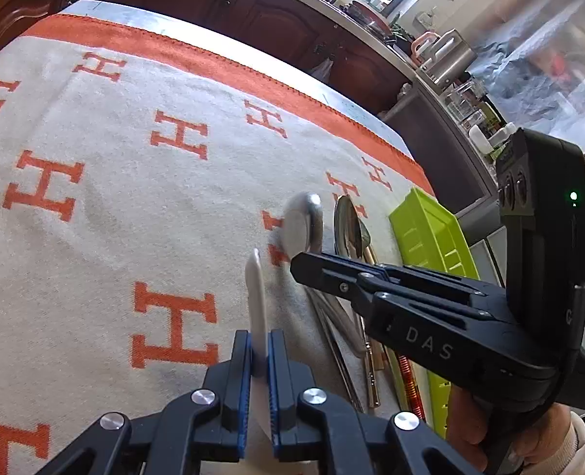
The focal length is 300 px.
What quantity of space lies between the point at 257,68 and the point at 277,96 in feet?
0.23

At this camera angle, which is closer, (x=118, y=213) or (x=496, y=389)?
(x=496, y=389)

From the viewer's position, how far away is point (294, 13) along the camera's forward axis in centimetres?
78.6

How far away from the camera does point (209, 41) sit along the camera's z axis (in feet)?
1.11

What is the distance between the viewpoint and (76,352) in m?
0.10

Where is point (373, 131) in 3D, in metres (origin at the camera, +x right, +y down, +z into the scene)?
(0.148, -0.190, 0.501)

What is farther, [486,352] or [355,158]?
[355,158]

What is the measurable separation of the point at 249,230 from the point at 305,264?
0.166 ft

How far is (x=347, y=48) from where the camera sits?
0.92 meters

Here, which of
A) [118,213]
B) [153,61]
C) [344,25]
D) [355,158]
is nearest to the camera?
[118,213]

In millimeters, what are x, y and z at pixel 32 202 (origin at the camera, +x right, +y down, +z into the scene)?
(-141, -23, 117)

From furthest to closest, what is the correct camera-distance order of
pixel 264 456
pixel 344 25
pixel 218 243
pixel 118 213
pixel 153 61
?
pixel 344 25
pixel 153 61
pixel 218 243
pixel 118 213
pixel 264 456

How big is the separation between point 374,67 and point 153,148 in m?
1.09

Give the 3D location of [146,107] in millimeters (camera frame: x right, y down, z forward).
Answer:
(-114, -107, 203)

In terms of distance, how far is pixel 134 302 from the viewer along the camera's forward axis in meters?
0.13

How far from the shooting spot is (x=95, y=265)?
12.7cm

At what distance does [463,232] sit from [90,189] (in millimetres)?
913

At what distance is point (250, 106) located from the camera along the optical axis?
0.29 m

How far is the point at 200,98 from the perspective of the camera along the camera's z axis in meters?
0.25

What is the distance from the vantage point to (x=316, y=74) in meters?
0.98

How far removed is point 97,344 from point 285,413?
9.6cm

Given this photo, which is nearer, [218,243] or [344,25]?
[218,243]

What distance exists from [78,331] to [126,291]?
0.03 metres
